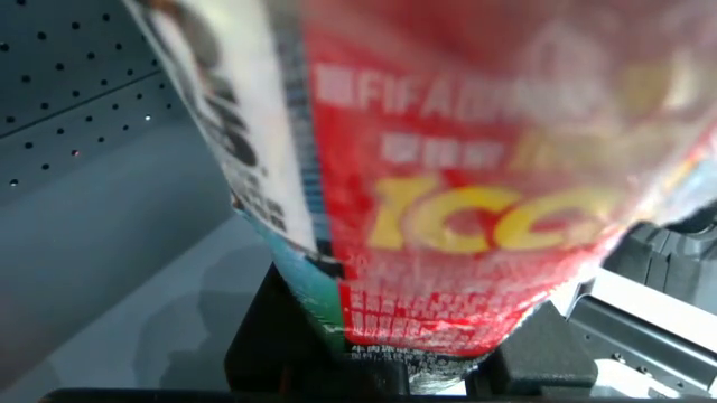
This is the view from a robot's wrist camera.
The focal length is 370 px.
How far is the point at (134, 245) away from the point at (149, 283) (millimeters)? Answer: 40 mm.
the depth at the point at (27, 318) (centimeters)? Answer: 25.0 cm.
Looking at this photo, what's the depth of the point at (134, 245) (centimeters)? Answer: 29.8 cm.
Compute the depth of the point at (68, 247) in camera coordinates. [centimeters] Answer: 28.7 cm.
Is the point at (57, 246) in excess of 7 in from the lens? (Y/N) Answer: Y.
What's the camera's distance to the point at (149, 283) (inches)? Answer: 11.0 in.
